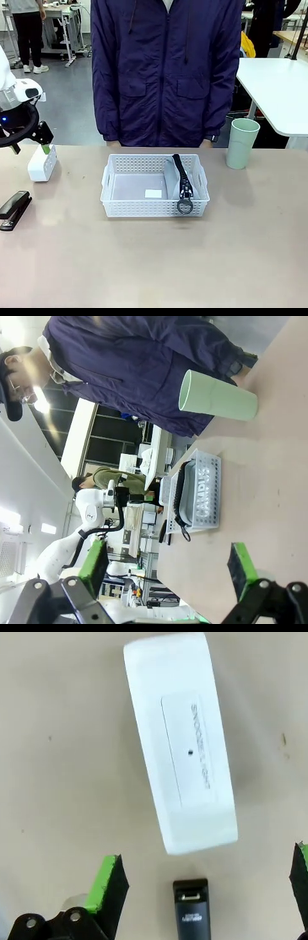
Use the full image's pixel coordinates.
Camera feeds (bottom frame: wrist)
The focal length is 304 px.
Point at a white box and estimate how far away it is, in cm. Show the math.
Pixel: (182, 740)
Edges: (162, 635), (205, 848)
Span in the image = √((205 − 162)² + (848 − 635)²) = 217 px
True span ≈ 12.9 cm
Depth = focal length × true span / span in the image = 304 × 12.9 / 217 = 18.1 cm
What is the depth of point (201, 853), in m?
0.266
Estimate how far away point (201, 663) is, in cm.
15.7
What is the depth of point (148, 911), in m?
0.284
